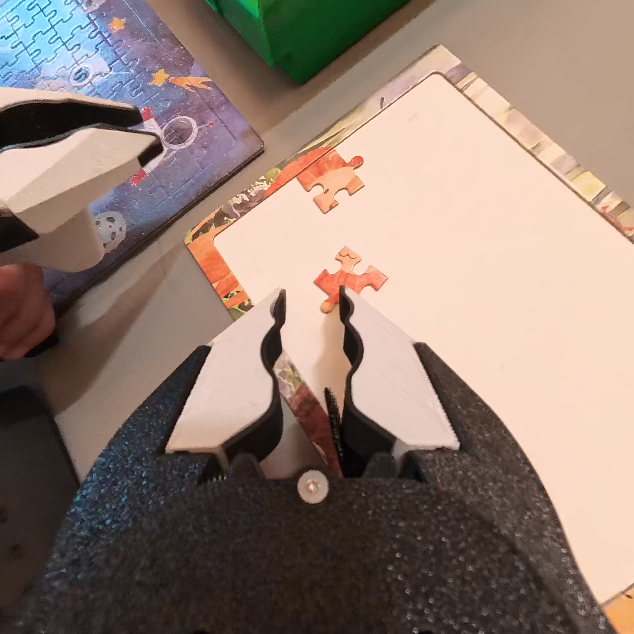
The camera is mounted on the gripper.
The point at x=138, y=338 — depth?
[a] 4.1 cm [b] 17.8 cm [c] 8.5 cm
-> b
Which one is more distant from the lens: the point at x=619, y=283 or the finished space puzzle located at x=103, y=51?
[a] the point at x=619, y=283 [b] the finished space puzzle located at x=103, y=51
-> b
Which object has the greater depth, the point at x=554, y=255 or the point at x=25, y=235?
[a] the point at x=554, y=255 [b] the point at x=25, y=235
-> a
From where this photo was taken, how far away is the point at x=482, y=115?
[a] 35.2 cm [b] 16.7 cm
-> b
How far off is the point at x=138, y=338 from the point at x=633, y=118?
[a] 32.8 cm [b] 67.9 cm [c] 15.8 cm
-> a
